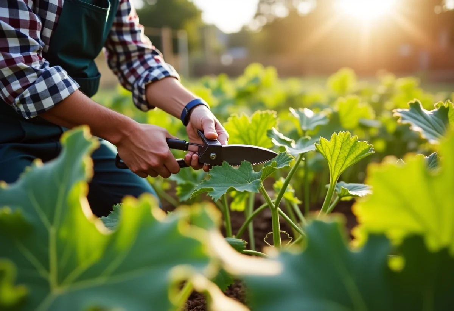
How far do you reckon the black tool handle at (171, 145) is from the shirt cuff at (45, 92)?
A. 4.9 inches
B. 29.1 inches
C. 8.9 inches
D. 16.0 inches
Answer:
C.
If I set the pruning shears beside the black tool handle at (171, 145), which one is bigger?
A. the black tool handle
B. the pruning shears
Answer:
B.
